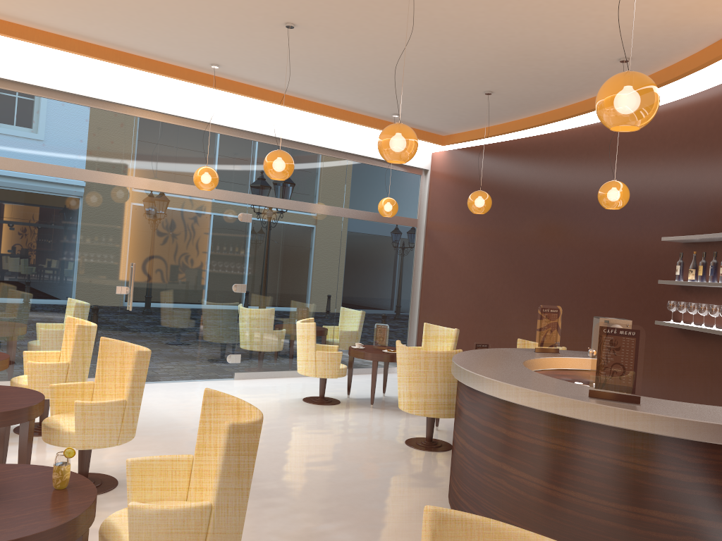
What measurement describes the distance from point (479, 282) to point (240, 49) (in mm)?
4942

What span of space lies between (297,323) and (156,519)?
5.25m

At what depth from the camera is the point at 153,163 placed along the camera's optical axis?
8.03m

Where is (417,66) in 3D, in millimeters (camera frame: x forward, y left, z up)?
(6952, -631, 2269)

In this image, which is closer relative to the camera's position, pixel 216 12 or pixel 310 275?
pixel 216 12

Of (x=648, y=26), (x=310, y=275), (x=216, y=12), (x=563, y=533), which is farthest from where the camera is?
(x=310, y=275)

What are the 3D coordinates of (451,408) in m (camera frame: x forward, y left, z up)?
(5.95, -0.86, -1.31)

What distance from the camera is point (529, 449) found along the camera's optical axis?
3.53m

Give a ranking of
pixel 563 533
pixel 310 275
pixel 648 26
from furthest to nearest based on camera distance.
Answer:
pixel 310 275 → pixel 648 26 → pixel 563 533

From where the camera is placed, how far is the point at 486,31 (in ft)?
19.1

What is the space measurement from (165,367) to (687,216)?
6.49 m

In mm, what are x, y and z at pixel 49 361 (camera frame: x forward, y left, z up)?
(6020, 2997, -872)

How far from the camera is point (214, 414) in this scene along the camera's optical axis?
10.5ft

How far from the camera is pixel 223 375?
8749mm

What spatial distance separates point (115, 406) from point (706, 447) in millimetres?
3557

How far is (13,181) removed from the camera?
23.3 feet

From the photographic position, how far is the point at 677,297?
6534mm

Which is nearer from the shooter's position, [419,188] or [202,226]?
[202,226]

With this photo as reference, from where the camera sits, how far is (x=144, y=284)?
26.4 feet

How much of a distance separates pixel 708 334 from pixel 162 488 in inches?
207

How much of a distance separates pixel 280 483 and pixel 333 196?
5.61m

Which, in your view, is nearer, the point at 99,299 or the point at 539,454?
the point at 539,454

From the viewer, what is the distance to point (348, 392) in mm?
8233
